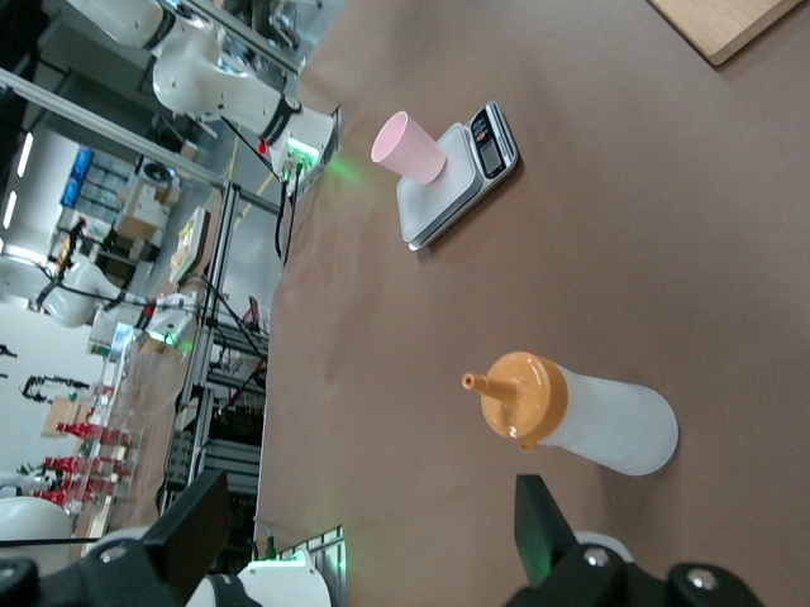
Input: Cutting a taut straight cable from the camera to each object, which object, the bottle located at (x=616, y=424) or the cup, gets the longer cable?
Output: the cup
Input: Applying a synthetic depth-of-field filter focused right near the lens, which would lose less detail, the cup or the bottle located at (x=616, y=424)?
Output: the bottle
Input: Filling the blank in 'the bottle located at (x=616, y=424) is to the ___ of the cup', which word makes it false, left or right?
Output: left
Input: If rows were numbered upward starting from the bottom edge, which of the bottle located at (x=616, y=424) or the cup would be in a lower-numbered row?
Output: the bottle
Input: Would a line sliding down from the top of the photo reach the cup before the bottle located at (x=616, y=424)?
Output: yes
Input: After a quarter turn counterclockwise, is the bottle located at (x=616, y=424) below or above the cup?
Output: above
